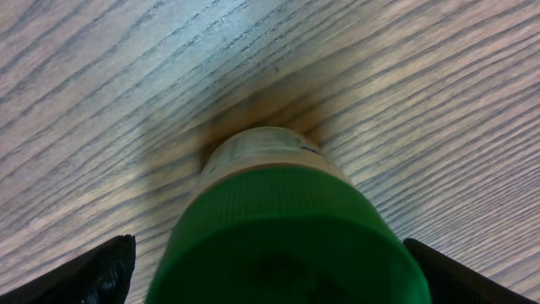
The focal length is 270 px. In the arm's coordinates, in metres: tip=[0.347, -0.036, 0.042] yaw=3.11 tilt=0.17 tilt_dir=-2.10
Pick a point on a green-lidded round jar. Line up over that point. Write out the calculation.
Green-lidded round jar: pixel (282, 240)
Going straight down, the gripper lands at: (260, 193)
Error right in the image ≈ 0.000 m
Error up in the image ≈ 0.026 m (measured in the arm's xy plane; from this camera angle, the point appears below the landing spot)
Image right, in the arm's axes = (cos(yaw), sin(yaw)) = (cos(3.11), sin(3.11)) = (-1.000, 0.032)
Image up, in the arm's axes = (-sin(yaw), cos(yaw)) = (-0.032, -1.000)
Move = error right × image right + error up × image up = 0.000 × (-1.000, 0.032) + 0.026 × (-0.032, -1.000) = (-0.001, -0.026) m
New position = tip + move = (0.347, -0.036) + (-0.001, -0.026) = (0.346, -0.062) m
Distance to move = √((-0.001)² + (-0.026)²) = 0.026 m
Lined up before moving (within 0.02 m)? 0.026 ≥ 0.02, so no
